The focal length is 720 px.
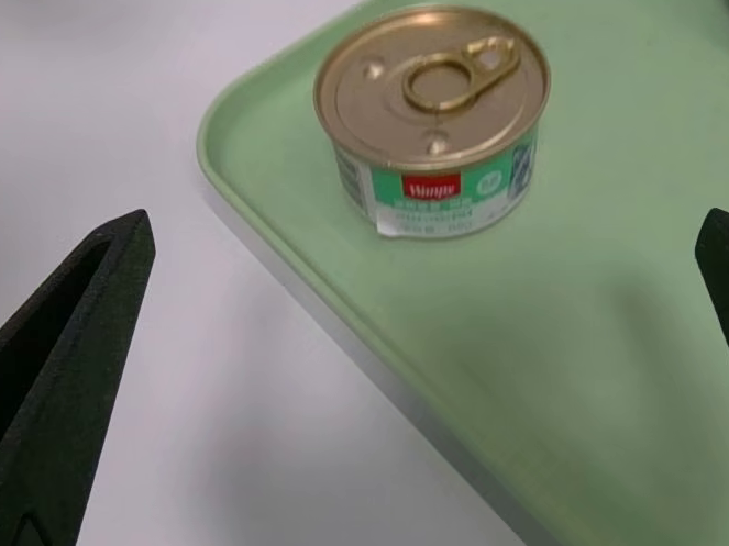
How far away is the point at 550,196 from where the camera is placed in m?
0.216

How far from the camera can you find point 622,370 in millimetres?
182

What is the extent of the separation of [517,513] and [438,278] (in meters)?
0.069

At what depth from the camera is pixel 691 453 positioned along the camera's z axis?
16.8 cm

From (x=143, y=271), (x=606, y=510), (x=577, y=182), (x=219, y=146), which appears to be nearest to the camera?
(x=143, y=271)

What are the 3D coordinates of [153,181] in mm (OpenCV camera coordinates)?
(-73, -32, 247)

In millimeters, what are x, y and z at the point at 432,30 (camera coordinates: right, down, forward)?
(20, -73, 212)

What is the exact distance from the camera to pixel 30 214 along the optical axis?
247 millimetres

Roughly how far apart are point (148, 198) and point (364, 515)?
131 mm

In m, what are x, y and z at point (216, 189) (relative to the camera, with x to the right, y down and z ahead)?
(-0.048, -0.027, 0.228)

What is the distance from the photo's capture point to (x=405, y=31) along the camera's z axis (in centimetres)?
21.4

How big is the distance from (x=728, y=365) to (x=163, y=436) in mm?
148

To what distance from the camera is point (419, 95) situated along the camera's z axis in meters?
0.202

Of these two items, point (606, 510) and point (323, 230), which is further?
point (323, 230)

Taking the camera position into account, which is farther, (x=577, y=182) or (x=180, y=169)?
(x=180, y=169)

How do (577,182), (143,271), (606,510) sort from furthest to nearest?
(577,182) → (606,510) → (143,271)

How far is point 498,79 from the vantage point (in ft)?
0.648

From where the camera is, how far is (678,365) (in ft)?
0.592

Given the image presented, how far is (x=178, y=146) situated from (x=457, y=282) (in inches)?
4.59

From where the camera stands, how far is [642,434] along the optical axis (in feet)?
0.564

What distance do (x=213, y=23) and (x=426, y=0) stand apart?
3.45 inches

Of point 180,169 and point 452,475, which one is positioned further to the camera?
point 180,169

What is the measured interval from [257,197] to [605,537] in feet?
0.466
